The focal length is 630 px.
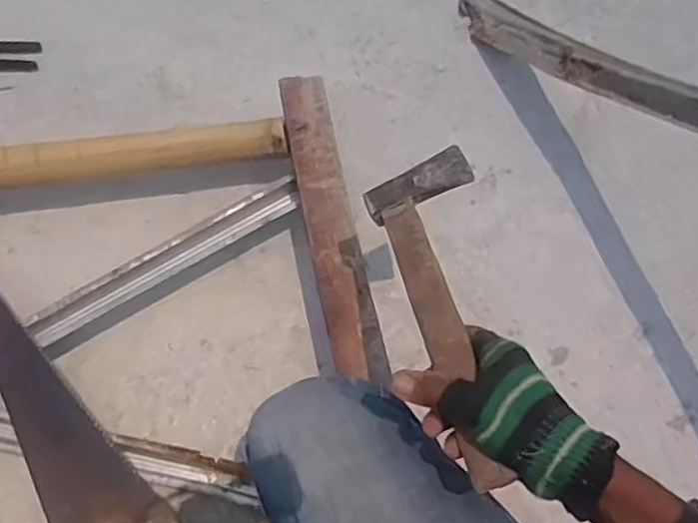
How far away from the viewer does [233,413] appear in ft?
2.568

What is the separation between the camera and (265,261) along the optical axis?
85.4cm

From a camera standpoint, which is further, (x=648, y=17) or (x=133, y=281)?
(x=648, y=17)

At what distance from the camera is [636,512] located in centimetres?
41.9

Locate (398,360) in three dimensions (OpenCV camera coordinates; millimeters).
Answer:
(56, 116, 750)

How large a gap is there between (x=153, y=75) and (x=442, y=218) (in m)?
0.488

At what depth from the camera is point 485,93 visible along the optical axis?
3.129 feet

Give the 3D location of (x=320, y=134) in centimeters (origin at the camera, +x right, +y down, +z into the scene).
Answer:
(-4.0, -16.3, 79.9)

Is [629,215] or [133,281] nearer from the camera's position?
[133,281]

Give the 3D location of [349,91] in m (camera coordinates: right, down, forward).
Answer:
(-0.001, -0.258, 0.944)

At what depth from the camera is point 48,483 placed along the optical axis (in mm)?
660

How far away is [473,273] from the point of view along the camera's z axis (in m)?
0.865

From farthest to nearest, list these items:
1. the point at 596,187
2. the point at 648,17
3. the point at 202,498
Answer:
the point at 648,17
the point at 596,187
the point at 202,498

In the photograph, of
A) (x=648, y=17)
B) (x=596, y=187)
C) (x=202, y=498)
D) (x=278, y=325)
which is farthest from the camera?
(x=648, y=17)

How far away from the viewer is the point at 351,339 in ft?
2.356

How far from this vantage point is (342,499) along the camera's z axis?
49.7 centimetres

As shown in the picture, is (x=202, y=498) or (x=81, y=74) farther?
(x=81, y=74)

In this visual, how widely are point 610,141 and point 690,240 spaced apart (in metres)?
0.172

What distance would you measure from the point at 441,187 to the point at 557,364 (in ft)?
1.132

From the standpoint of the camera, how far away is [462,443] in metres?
0.472

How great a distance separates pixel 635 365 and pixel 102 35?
2.973 feet

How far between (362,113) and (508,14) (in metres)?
0.277

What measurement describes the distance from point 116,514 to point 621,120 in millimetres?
836
